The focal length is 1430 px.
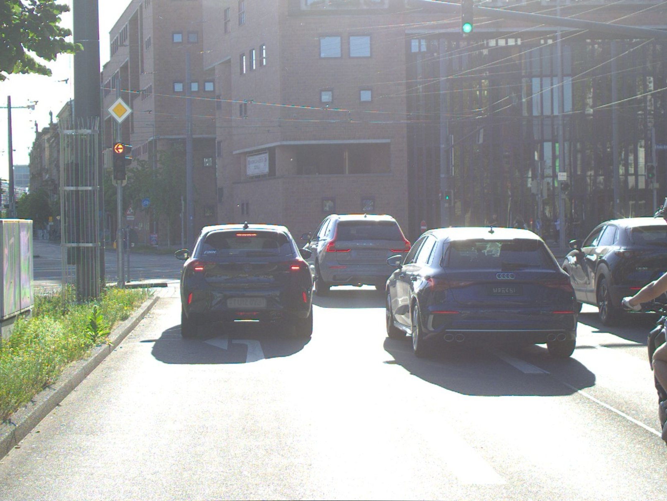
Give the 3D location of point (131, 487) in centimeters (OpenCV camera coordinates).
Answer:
(-115, 134, 813)

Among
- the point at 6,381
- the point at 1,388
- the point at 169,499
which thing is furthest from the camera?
the point at 6,381

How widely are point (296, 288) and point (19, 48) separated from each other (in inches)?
230

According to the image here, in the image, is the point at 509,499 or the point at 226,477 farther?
the point at 226,477

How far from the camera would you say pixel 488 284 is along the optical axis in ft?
49.0

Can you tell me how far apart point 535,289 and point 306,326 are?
167 inches

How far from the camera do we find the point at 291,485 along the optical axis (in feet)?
26.8

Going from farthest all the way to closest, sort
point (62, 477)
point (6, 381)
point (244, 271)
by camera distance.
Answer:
point (244, 271)
point (6, 381)
point (62, 477)

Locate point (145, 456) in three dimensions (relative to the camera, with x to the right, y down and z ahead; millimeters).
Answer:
(-1222, 1332, 9290)

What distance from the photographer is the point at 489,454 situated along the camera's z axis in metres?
9.30

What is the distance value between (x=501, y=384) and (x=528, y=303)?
1814 millimetres

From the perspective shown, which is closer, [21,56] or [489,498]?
[489,498]

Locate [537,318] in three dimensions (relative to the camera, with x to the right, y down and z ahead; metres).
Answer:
(2.13, 0.71, 14.92)

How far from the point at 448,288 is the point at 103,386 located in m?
4.03

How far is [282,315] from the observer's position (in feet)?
59.5

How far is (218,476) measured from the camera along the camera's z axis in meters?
8.53

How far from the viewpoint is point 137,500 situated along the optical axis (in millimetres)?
7734

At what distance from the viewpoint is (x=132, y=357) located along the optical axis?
15.5 metres

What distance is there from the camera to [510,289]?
1502 centimetres

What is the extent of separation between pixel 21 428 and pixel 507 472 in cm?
332

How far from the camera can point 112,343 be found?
16.0 meters

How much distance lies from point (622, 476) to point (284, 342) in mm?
9267

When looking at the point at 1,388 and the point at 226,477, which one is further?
the point at 1,388
